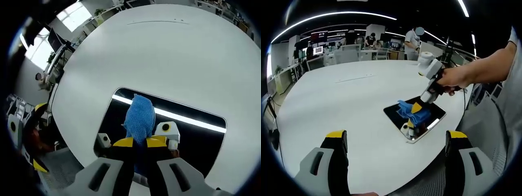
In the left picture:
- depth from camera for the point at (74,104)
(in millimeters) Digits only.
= 227
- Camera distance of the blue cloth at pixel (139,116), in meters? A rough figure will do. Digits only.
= 0.11
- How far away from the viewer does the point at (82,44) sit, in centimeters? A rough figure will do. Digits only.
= 46
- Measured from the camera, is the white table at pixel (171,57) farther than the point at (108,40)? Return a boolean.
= False
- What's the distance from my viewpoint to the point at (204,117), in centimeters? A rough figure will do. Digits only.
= 10
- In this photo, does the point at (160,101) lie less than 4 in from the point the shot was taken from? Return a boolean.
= False
